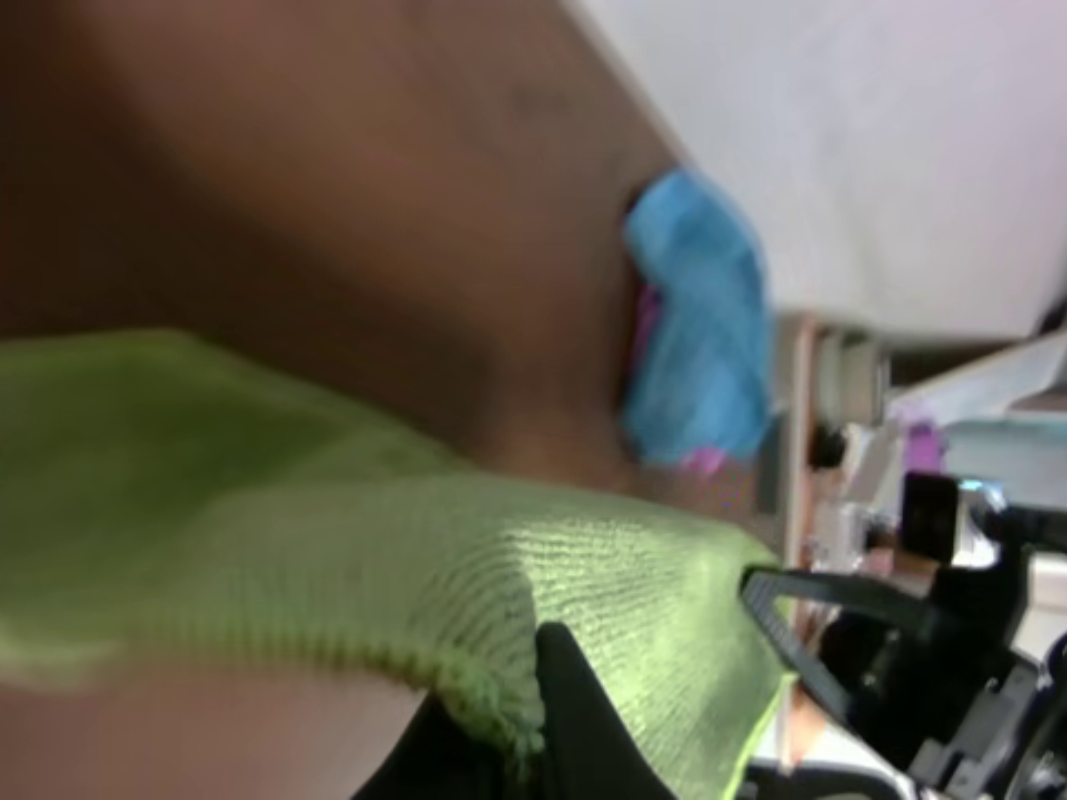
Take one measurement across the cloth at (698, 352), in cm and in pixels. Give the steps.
True span ≈ 24.5 cm
Edge pixels: (697, 452), (700, 181)
Apparent span = √((700 - 697)² + (452 - 181)²) = 271 px
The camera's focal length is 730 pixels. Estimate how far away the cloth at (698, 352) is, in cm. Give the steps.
Depth = focal length · true span / apparent span = 730 · 24.5 / 271 = 66.0 cm
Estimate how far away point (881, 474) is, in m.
1.31
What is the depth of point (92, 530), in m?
0.21
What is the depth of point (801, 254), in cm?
102.6
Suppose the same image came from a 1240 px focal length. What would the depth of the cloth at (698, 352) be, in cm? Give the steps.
Depth = focal length · true span / apparent span = 1240 · 24.5 / 271 = 112.1 cm
